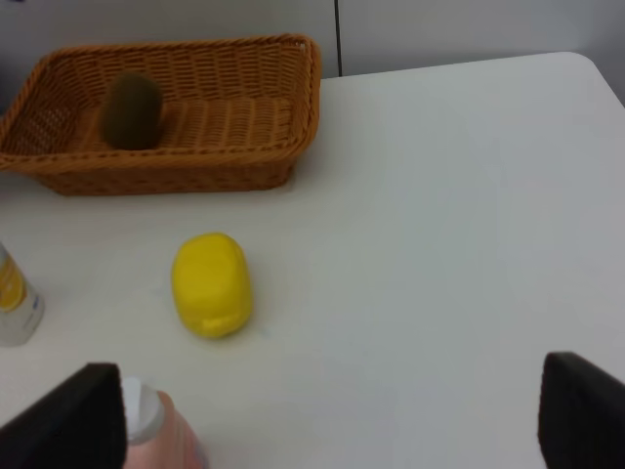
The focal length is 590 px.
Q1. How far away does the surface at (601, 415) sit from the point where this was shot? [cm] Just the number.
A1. 9.6

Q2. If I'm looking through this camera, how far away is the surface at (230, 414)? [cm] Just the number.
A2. 40.6

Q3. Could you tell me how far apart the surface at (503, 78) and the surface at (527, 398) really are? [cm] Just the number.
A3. 36.6

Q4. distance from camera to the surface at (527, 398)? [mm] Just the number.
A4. 398

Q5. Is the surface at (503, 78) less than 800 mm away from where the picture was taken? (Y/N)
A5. Y

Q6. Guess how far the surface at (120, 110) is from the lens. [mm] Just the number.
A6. 564

